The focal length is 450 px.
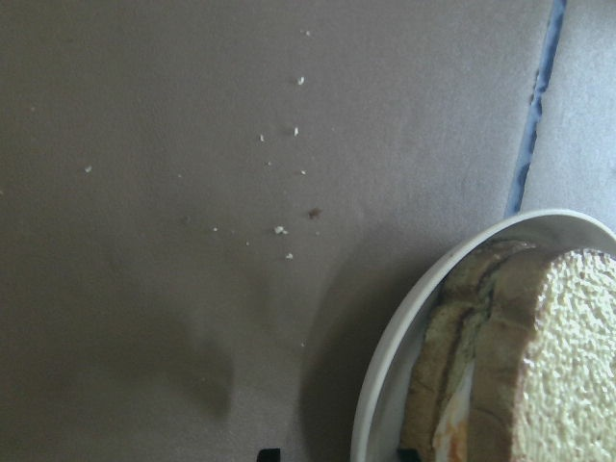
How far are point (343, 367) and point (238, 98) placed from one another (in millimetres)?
118

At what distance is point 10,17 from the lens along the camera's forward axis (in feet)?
0.425

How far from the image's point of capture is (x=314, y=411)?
0.616ft

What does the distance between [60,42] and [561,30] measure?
23.7 cm

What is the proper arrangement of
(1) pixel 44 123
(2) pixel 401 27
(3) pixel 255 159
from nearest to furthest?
(1) pixel 44 123 < (3) pixel 255 159 < (2) pixel 401 27

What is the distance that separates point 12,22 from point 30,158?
3.9 cm

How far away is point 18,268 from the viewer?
0.136 metres

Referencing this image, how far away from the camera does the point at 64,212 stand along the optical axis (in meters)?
0.140

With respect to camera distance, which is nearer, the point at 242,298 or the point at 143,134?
the point at 143,134

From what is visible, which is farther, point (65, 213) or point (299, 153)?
point (299, 153)

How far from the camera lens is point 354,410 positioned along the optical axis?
0.646ft

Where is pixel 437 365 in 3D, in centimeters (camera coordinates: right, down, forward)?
(5.2, 5.3, 17.9)

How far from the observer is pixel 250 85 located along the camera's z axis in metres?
0.163

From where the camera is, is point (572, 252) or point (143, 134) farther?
point (572, 252)

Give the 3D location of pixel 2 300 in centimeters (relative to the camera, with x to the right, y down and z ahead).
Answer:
(-9.3, 2.0, 13.5)

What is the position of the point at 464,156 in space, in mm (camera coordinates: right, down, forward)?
(74, -37, 213)

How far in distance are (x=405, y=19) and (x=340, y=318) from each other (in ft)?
0.427

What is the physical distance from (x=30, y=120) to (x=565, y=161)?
252mm

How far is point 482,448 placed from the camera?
0.155 meters

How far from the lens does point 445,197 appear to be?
0.210 meters

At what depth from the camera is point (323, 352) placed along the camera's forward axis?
0.187 meters

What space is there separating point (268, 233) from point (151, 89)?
2.53 inches

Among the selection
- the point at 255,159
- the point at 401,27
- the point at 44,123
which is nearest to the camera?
the point at 44,123
